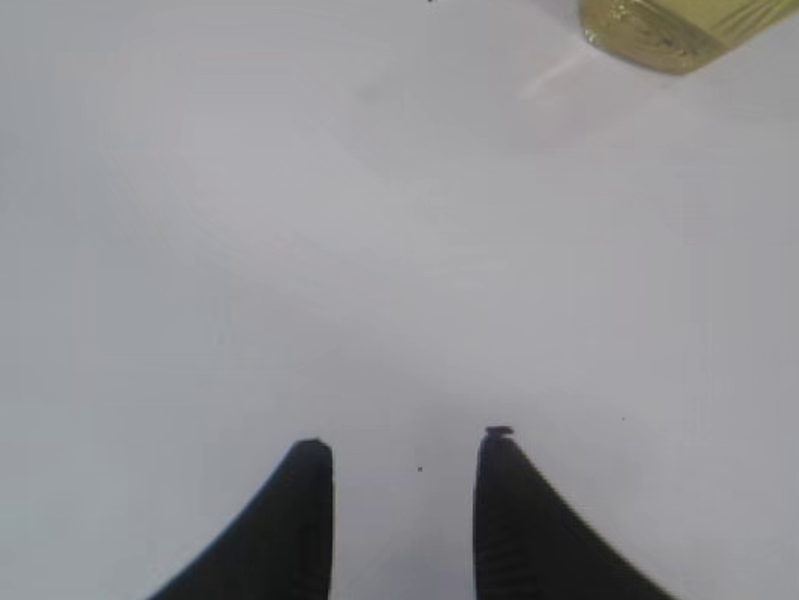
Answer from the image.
Operator: What direction, left or right, puts the gripper in line with the bottle at <696, 6>?
A: right B: left
Robot: A
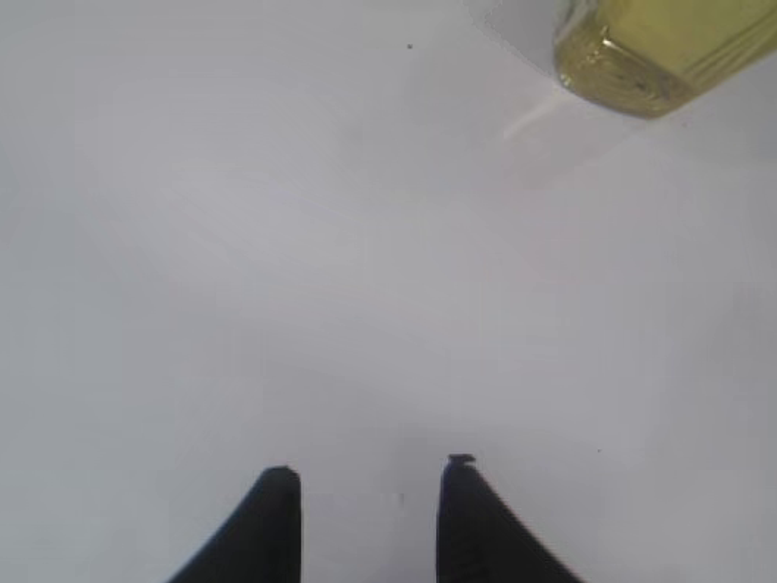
Operator: What direction, left or right, puts the gripper in line with the bottle at <674, 52>?
A: left B: right
Robot: B
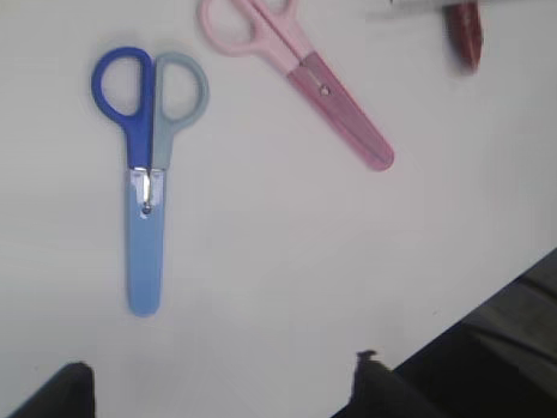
Operator: What direction, left or right, puts the gripper in line with the blue scissors at <146, 179>?
A: left B: right
Robot: A
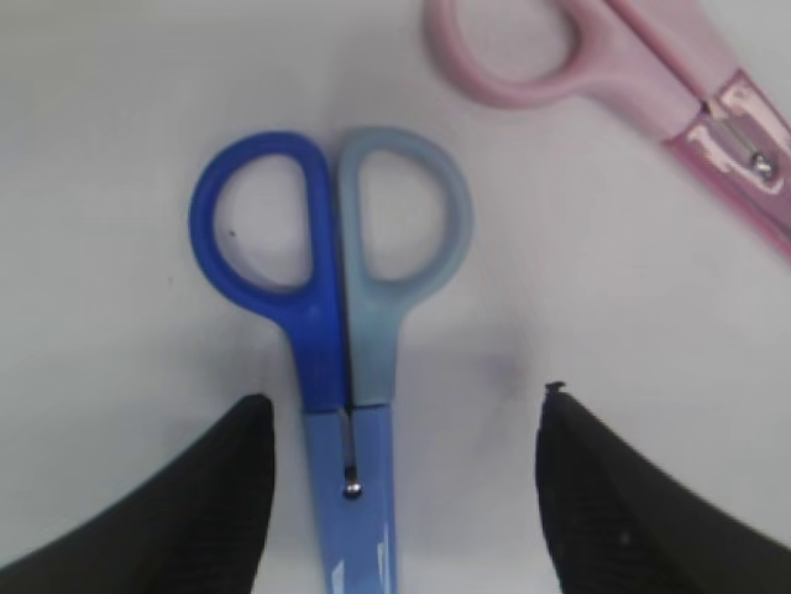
Operator: What direction, left or right, puts the gripper in line with the pink scissors at <643, 63>?
A: left B: right
Robot: B
